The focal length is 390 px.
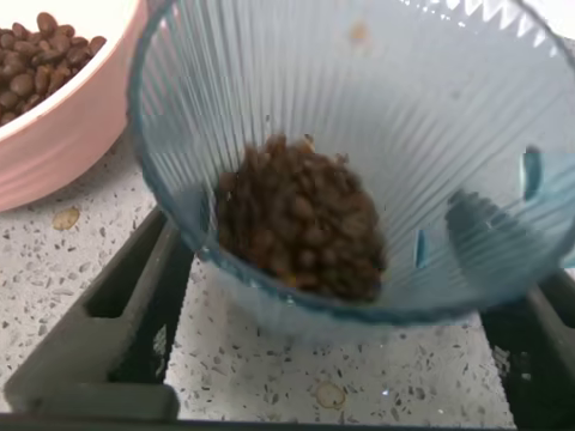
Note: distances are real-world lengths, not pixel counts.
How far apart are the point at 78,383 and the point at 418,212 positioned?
11.3 cm

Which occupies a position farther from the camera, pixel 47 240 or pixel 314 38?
pixel 47 240

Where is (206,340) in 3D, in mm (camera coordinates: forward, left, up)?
(153, 32, -49)

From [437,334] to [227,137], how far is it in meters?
0.116

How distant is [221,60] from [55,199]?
109 mm

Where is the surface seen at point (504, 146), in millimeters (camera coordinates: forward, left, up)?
(106, -60, 19)

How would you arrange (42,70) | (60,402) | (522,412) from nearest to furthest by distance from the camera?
(60,402)
(522,412)
(42,70)

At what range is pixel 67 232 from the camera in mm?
167

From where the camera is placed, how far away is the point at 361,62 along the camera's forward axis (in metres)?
0.130

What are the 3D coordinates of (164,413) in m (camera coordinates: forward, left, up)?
(0.060, 0.019, -0.031)

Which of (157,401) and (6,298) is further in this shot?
(6,298)

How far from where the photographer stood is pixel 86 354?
7.0 cm

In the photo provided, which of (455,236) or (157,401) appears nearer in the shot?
(157,401)

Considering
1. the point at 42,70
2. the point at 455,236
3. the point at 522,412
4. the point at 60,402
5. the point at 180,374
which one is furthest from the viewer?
the point at 42,70

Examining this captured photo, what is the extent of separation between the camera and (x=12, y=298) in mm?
154

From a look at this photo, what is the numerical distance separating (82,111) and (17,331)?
0.305 feet

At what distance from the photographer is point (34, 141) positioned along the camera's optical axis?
0.110 metres

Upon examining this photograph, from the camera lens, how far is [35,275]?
159mm

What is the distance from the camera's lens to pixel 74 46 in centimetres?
18.3

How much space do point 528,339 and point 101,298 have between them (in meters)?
0.091

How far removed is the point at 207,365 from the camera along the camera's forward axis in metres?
0.149

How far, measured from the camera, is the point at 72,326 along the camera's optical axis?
0.245 ft

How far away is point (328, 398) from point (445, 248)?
0.074 m
